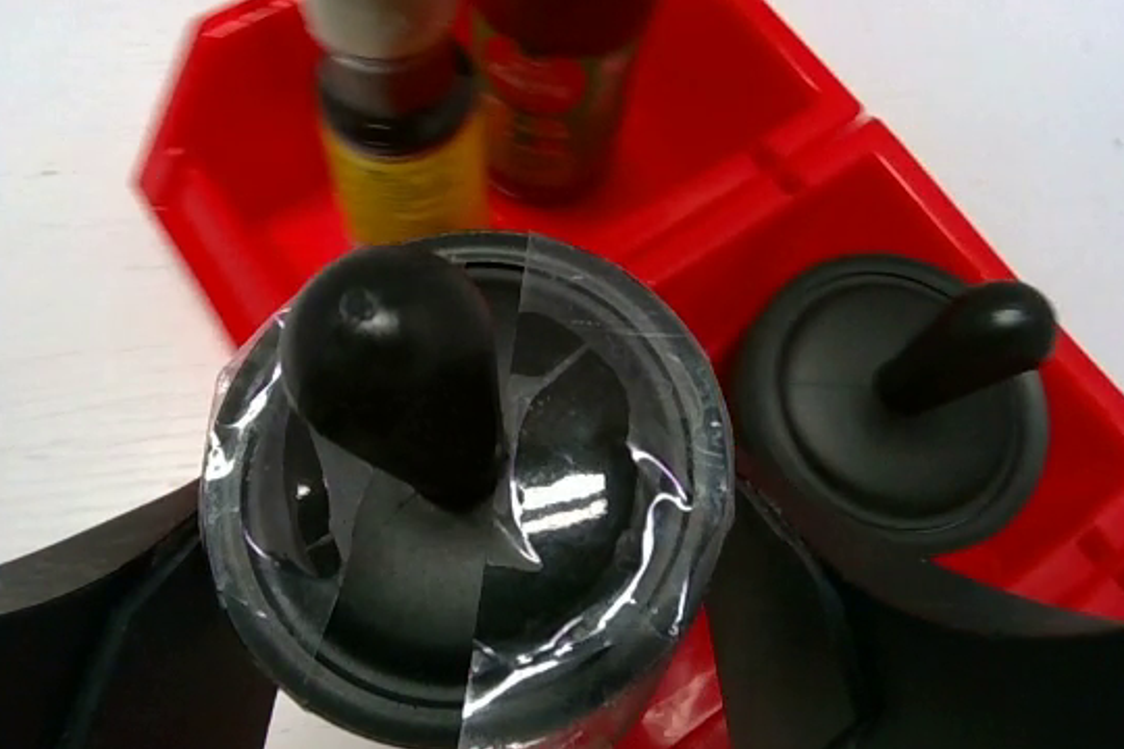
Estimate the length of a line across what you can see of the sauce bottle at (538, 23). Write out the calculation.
True size ≈ 4.5 cm
Edges: (475, 23), (646, 23)
Apparent size = 646 - 475 = 171 px
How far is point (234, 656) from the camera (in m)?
0.11
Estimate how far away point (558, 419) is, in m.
0.10
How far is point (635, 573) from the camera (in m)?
0.09
